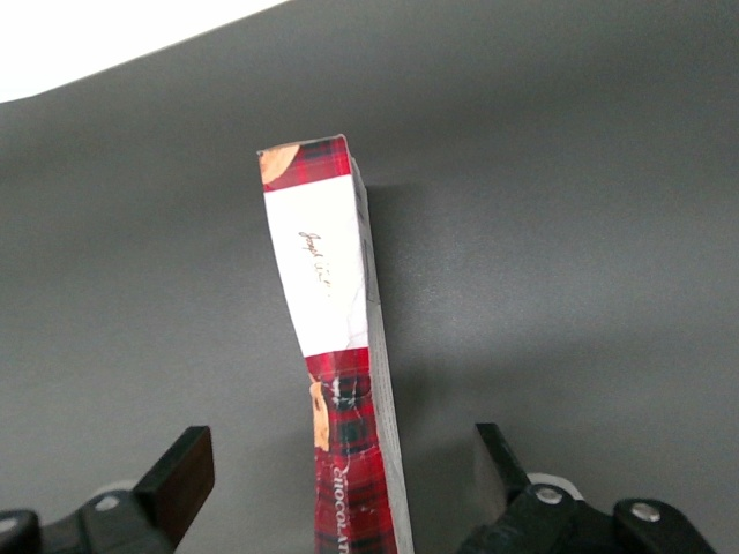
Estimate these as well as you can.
Input: the depth at the red cookie box located at (335, 382)? No need to be exact. Write numbers in words.
Output: Seven inches.
Input: Distance of point (662, 227) from the lens? No need to be exact. Write numbers in words.
Output: Ten inches.
Input: I'd like the distance from the camera to point (607, 109). No need to be exact. Write numbers in words.
Output: Ten inches.
Input: Say the depth of point (433, 433). No need to be exact. Write numbers in words.
Output: Ten inches.
Input: How much distance lies between the red cookie box located at (335, 382) and point (607, 109), point to point? No need to be exact. Write numbers in words.
Output: Nine inches.
Input: If I'm looking through this camera, how far away is point (252, 390)? No need to be exact. Write numbers in words.
Output: Eleven inches.
